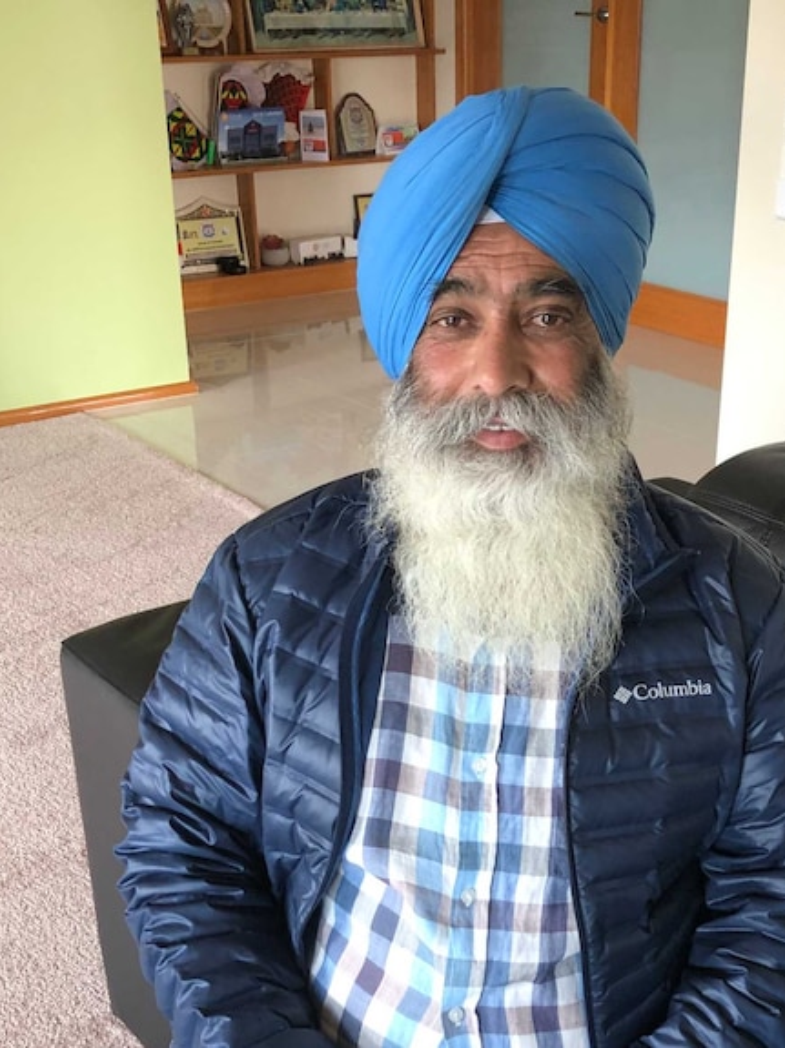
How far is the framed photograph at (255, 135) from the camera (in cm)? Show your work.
Edges: (215, 135), (285, 135)
True size: about 29.5 cm
Apparent size = 285 - 215 = 70 px
Focal length: about 1310 px
Depth = focal length * true size / apparent size = 1310 * 29.5 / 70 = 552.1 cm
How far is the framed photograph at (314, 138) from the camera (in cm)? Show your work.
Edges: (311, 109), (315, 162)
True size: about 23.1 cm
Apparent size = sqrt((315 - 311)^2 + (162 - 109)^2) = 53 px
Depth = focal length * true size / apparent size = 1310 * 23.1 / 53 = 571.0 cm
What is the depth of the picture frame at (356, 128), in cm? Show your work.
Edges: (355, 92), (355, 156)
True size: about 28.7 cm
Apparent size = 156 - 92 = 64 px
Depth = focal length * true size / apparent size = 1310 * 28.7 / 64 = 587.5 cm
